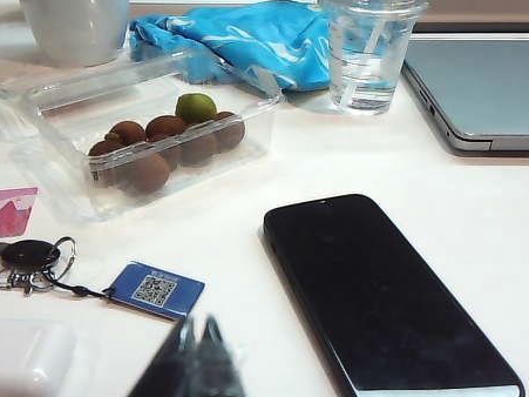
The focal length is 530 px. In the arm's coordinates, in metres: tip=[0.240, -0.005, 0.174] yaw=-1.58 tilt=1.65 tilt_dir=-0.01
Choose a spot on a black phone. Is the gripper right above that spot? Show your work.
Black phone: at (380, 300)
Spot straight below the gripper: below the image
Offset right in the image ≈ 0.080 m
Offset up in the image ≈ 0.157 m
Image right, in the arm's axes = (cos(yaw), sin(yaw)) = (cos(-1.58), sin(-1.58)) = (-0.009, -1.000)
Image up, in the arm's axes = (-sin(yaw), cos(yaw)) = (1.000, -0.009)
Move = offset right · image right + offset up · image up = 0.080 · (-0.009, -1.000) + 0.157 · (1.000, -0.009) = (0.156, -0.081) m
New position = tip + move = (0.240, -0.005) + (0.156, -0.081) = (0.396, -0.086) m
Distance to move = √(0.156² + (-0.081)²) = 0.176 m
Lined up (within 0.02 m)? 0.176 ≥ 0.02, so no
